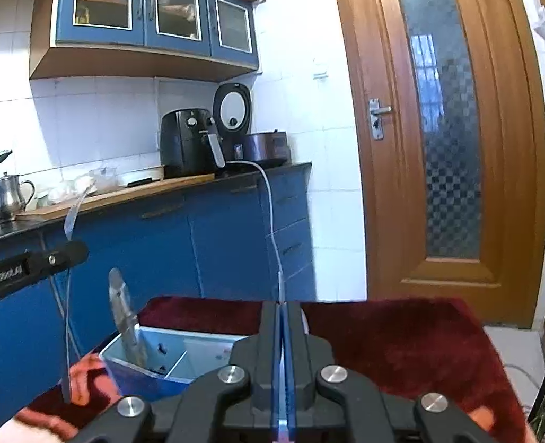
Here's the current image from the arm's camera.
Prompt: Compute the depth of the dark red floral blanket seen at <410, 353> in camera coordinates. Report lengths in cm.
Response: 35.8

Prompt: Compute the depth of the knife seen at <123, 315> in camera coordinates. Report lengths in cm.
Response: 29.0

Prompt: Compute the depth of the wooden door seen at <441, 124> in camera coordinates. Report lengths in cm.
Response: 118.3

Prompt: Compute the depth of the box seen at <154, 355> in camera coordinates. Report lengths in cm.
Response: 30.0

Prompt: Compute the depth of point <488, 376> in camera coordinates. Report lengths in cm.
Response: 27.4

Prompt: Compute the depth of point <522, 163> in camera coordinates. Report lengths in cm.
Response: 101.9

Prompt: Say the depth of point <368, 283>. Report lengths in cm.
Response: 153.9

